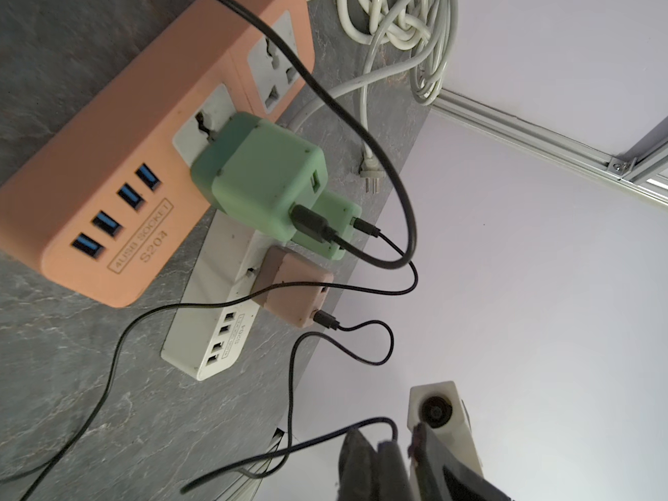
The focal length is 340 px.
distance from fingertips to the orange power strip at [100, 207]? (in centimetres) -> 12.0
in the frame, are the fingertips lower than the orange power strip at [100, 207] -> yes
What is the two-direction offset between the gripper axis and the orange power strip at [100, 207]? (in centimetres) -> 9.4 left, 5.0 up
